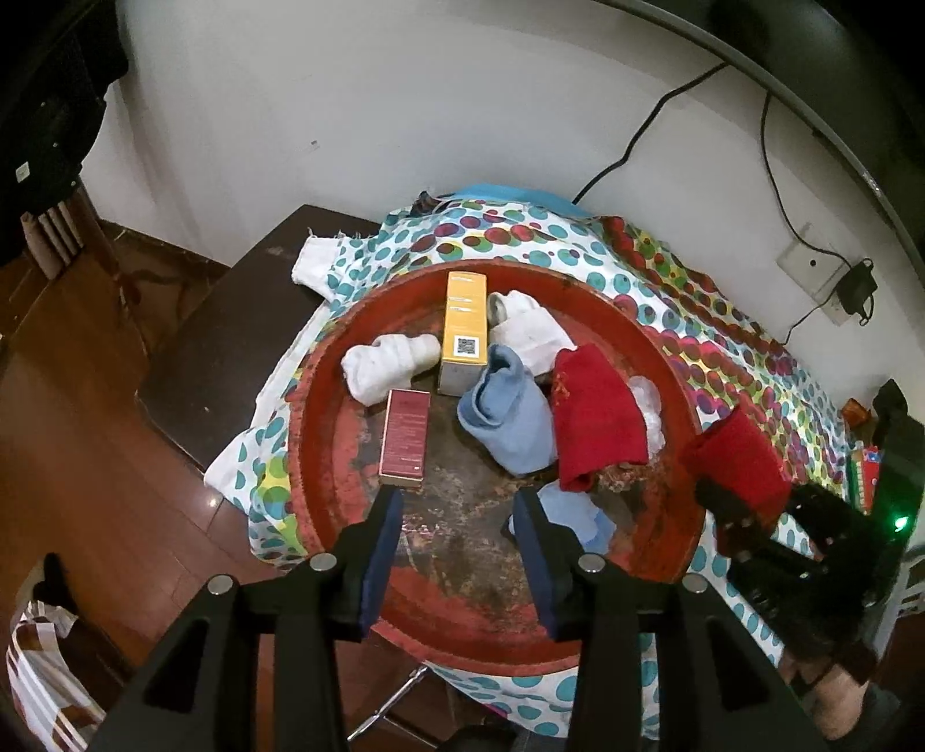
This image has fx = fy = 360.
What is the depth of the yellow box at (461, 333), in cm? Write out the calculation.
Actual size ≈ 3.1 cm
Edges: (443, 332), (487, 336)
Size in pixels = √((487 − 443)² + (336 − 332)²) = 44 px
Distance = focal length × actual size / size in pixels = 360 × 3.1 / 44 = 25.4 cm
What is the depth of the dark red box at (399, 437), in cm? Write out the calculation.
Actual size ≈ 2.8 cm
Edges: (383, 436), (425, 440)
Size in pixels = √((425 − 383)² + (440 − 436)²) = 42 px
Distance = focal length × actual size / size in pixels = 360 × 2.8 / 42 = 24.0 cm
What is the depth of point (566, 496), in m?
0.213
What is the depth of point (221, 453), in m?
0.356
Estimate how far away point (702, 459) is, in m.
0.177
